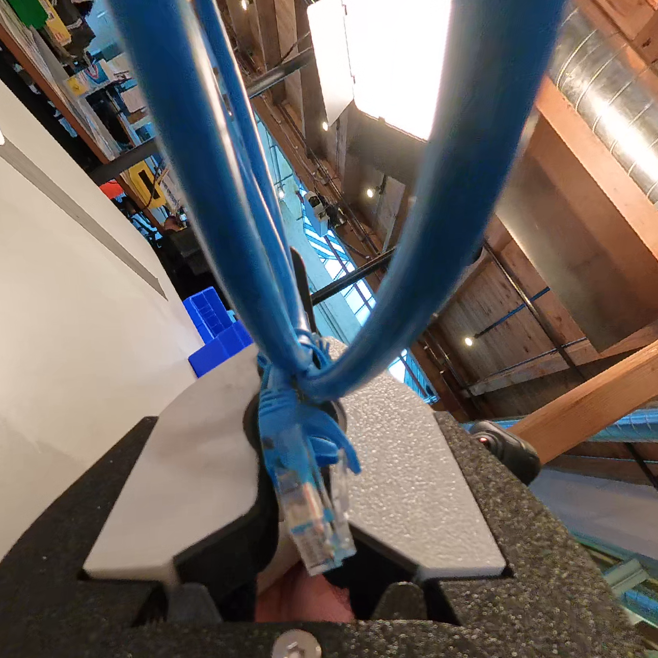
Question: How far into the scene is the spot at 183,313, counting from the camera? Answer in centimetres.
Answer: 72.2 centimetres

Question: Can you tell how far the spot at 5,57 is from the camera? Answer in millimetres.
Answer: 1509 millimetres

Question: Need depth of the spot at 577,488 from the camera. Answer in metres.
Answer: 4.199 metres

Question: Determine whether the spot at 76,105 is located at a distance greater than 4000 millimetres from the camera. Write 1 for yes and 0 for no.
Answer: 0

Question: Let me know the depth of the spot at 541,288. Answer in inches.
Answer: 160.9 inches

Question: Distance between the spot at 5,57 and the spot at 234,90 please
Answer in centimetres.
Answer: 202.1 centimetres

